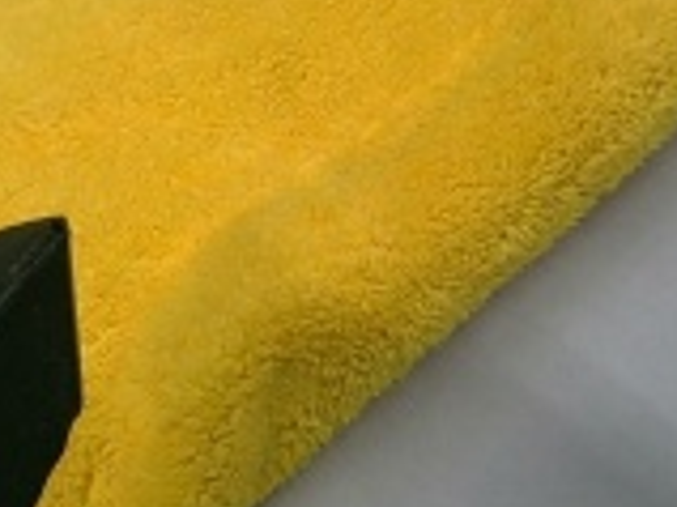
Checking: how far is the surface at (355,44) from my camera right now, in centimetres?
Roughly 16.0 cm.
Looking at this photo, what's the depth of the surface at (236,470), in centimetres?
Roughly 12.5 cm from the viewpoint.
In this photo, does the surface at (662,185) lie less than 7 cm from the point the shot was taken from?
No.
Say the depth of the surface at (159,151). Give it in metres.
Looks like 0.156 m.
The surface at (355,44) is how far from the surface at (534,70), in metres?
Around 0.033 m.
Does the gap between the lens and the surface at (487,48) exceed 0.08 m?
Yes.
